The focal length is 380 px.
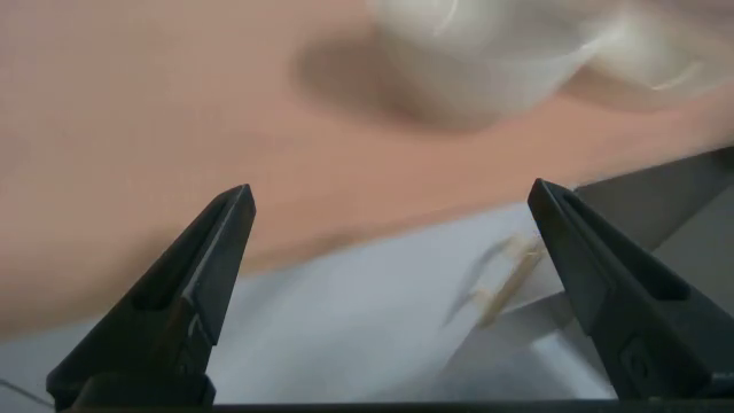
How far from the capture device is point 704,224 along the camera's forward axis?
500mm

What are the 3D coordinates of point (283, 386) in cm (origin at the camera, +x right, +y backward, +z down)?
(-8.3, -38.1, 17.8)

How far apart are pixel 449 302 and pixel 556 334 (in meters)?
0.584

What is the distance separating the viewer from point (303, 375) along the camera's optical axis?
1.244 feet

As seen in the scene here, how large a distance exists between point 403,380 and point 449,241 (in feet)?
1.217

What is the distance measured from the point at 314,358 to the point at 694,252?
546mm

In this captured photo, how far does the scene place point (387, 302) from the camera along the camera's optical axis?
314 mm

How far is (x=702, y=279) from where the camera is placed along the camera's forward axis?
52.4 centimetres

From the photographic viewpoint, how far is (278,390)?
0.382 metres

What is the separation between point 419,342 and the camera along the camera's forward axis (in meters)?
0.440

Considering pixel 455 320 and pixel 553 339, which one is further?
pixel 553 339

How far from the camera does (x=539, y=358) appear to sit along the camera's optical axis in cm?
85.2

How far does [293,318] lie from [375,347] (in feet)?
0.503

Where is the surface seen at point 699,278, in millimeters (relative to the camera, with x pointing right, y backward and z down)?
(476, -527, 95)

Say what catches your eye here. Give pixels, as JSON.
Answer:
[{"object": "bowl", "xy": [482, 63]}]

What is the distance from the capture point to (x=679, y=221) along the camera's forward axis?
0.531 metres

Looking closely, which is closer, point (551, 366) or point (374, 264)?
point (374, 264)

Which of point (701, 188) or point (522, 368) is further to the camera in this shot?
point (522, 368)
